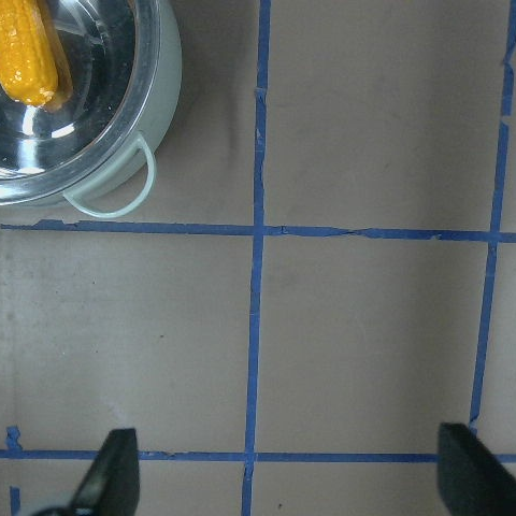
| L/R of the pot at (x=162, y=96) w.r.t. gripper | left |
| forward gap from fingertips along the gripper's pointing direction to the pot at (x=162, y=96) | 9.2in |
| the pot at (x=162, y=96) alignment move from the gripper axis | 3.1in to the left and 6.2in up |
